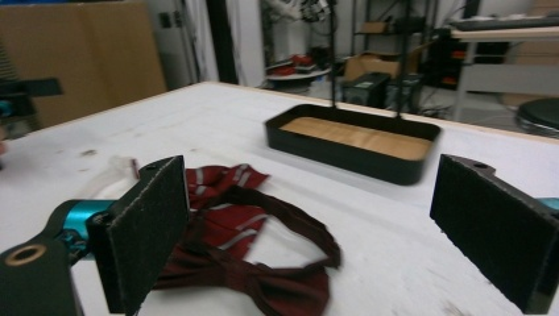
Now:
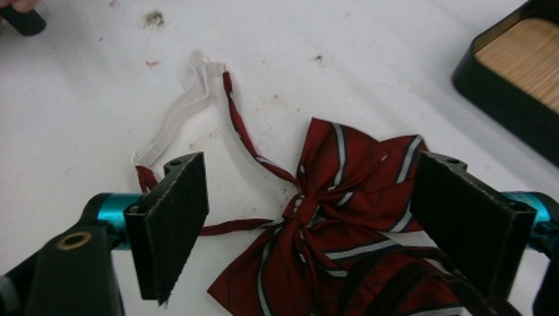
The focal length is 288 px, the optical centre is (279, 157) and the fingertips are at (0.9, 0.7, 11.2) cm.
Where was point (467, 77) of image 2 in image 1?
[271, 138]
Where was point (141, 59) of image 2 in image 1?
[75, 170]
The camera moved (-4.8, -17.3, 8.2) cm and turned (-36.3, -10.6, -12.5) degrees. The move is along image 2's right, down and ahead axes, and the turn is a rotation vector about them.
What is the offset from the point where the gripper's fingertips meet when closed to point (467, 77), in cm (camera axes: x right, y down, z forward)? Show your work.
In image 1: (271, 138)
Lens distortion: small
Corrected for the turn = (271, 138) rotated by (36.3, 10.6, 12.5) degrees = (363, -81)
Shift in y = -81 − 77 = -158 px
Pixels from centre = -81 − 157 = -238 px
Depth = (focal length × move down − pixels from centre × move ahead) / shift = (288 × (-17.3) − (-238) × 8.2) / (-158) = (-4982.4 − (-1951.6)) / (-158) = -3030.8 / (-158) = 19.2 cm
Right of the camera ≈ 12.7 cm
Down from the camera ≈ -5.4 cm
From the fingertips = (right, down, depth) − fingertips = (12.7, -5.4, 19.2) − (0.9, 0.7, 11.2) = (11.8, -6.1, 8.0) cm
Between the fingers? no
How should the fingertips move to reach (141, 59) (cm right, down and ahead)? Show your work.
In image 1: (75, 170)
Lens distortion: small
Corrected for the turn = (75, 170) rotated by (36.3, 10.6, 12.5) degrees = (134, -73)
Shift in y = -73 − 59 = -132 px
Pixels from centre = -73 − 157 = -230 px
Depth = (focal length × move down − pixels from centre × move ahead) / shift = (288 × (-17.3) − (-230) × 8.2) / (-132) = (-4982.4 − (-1886)) / (-132) = -3096.4 / (-132) = 23.5 cm
Right of the camera = (x − centre x) × depth / focal length = (141 − 279) × 23.5 / 288 = -11.3 cm
Down from the camera = (y − centre y) × depth / focal length = (59 − 157) × 23.5 / 288 = -8.0 cm
From the fingertips = (right, down, depth) − fingertips = (-11.3, -8.0, 23.5) − (0.9, 0.7, 11.2) = (-12.2, -8.7, 12.3) cm
Between the fingers? no
